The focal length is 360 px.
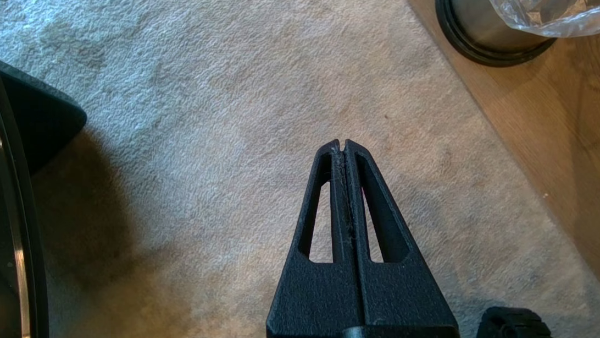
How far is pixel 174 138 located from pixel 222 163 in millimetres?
95

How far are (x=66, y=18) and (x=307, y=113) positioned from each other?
458 millimetres

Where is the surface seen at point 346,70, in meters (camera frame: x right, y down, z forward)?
(0.082, -0.173, 0.632)

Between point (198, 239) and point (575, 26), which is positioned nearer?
point (575, 26)

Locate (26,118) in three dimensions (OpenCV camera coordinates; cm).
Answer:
(-35.2, -6.5, 46.8)

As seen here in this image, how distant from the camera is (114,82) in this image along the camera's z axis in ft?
2.10

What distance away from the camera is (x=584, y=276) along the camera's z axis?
62.3 cm

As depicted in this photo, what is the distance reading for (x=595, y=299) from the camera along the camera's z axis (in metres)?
0.62

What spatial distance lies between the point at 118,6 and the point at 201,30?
0.15m

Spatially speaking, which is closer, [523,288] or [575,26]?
[575,26]

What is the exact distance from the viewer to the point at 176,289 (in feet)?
2.10

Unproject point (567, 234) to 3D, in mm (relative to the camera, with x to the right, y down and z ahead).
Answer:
(482, 118, 625)

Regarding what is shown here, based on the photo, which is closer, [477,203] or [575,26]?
[575,26]

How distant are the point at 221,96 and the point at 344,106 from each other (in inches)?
8.55

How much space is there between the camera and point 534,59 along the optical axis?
2.060 feet

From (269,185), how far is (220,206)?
94 mm

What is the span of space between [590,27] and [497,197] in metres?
0.36

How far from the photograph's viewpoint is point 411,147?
630mm

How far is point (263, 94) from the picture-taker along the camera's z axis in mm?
634

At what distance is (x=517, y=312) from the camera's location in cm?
57.2

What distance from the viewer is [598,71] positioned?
623mm
